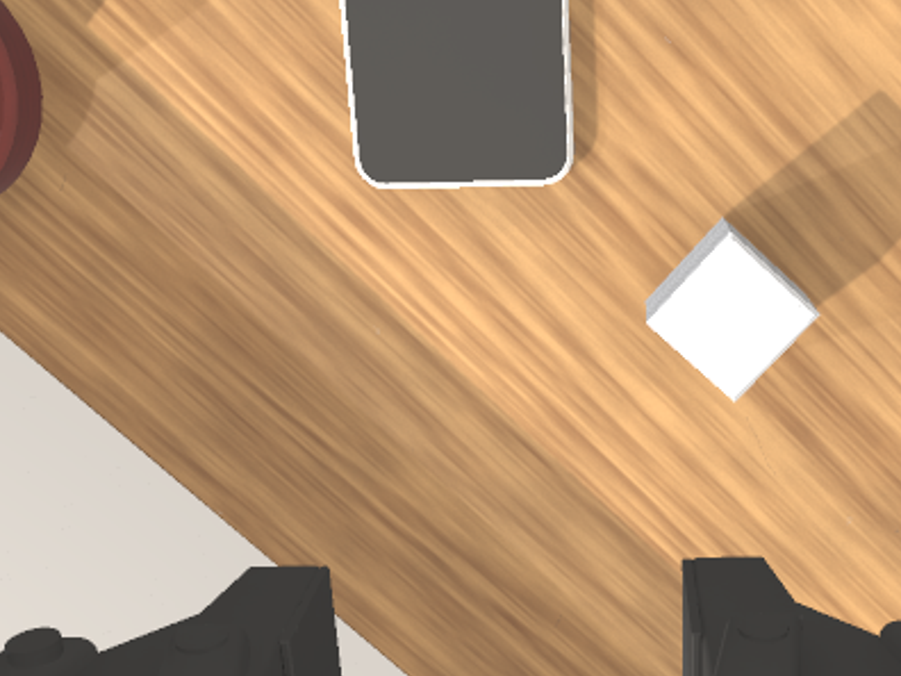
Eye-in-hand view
Input: Teleop here — fingers closer to the cube or the phone?
Output: Among the cube and the phone, the end effector's fingertips are closer to the cube.
Input: Tool tip moves 21 inches along its heading. Still short of the point at (488, 306) afterwards? (Y/N)
Output: N
Input: am i left of the point at (488, 306)
(Y/N)
Output: N
